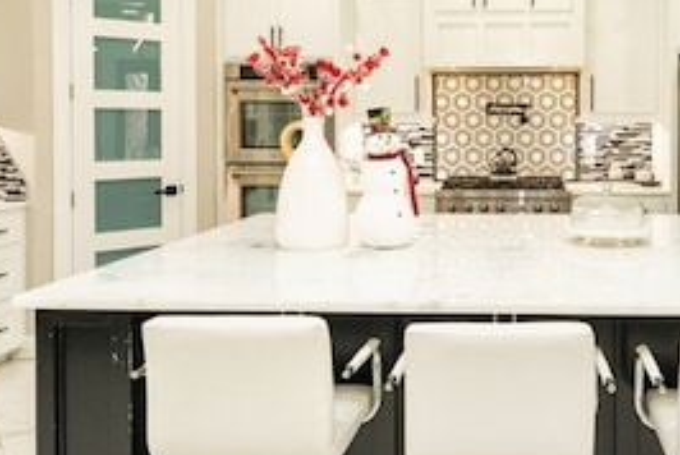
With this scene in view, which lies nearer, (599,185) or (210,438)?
(210,438)

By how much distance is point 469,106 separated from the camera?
15.4 ft

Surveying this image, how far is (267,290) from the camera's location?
178 cm

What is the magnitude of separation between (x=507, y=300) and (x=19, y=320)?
344 centimetres

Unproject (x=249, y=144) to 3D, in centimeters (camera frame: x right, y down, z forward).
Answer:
(-53, -54, 465)

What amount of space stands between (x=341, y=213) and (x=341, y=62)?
259 cm

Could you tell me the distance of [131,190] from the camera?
448 centimetres

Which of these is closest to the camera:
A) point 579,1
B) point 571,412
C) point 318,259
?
point 571,412

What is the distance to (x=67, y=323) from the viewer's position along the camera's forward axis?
198 centimetres

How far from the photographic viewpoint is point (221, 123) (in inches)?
185

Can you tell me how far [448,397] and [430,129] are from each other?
348 centimetres

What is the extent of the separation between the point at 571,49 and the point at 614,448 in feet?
9.52

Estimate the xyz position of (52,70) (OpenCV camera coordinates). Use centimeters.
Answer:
(-148, -87, 416)

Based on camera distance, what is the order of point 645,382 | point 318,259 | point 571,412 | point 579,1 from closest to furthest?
point 571,412 < point 645,382 < point 318,259 < point 579,1

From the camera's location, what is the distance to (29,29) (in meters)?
4.13

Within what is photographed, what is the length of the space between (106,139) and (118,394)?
2668 millimetres

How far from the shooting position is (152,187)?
4531 millimetres

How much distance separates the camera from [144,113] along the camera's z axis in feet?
14.6

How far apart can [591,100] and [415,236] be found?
103 inches

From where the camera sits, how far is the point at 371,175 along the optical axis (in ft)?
7.22

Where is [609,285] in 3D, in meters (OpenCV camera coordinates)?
(0.65, 0.14, 1.65)

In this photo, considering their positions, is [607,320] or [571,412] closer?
[571,412]

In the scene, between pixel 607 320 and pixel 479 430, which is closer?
pixel 479 430
